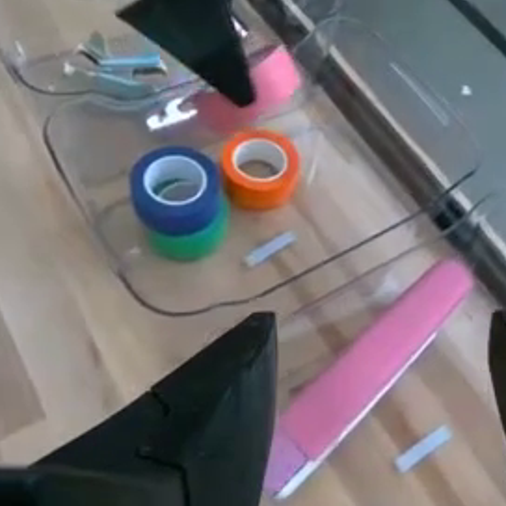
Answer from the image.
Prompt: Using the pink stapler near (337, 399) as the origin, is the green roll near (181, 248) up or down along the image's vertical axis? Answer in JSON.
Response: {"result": "up"}

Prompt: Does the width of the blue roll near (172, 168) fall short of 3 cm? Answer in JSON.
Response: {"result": false}

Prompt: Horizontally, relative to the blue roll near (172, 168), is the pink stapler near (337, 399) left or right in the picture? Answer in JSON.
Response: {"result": "right"}

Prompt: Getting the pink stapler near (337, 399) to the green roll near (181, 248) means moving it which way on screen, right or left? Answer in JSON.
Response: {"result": "left"}

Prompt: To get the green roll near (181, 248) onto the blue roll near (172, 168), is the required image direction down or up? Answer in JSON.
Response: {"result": "up"}

